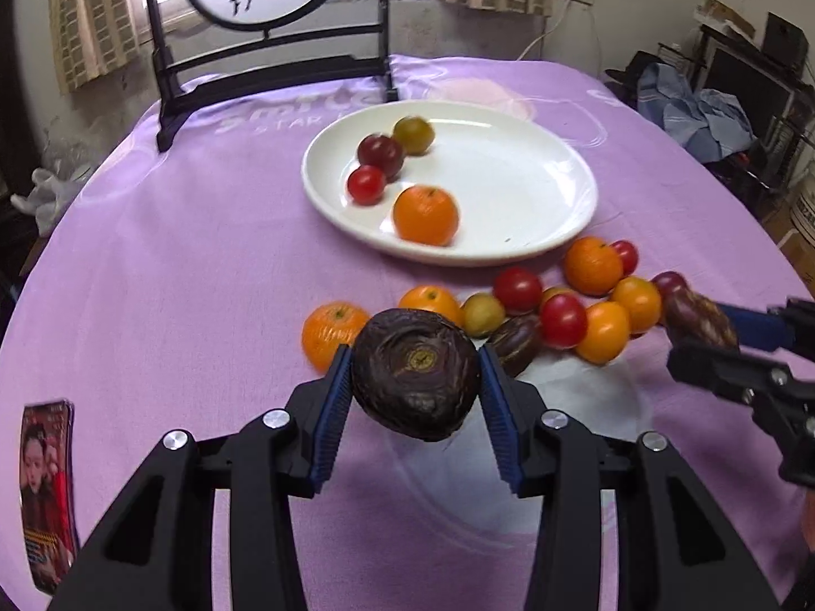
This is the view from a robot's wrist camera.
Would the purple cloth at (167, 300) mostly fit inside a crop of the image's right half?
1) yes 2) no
2)

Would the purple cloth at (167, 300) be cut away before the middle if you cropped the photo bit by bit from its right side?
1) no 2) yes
1)

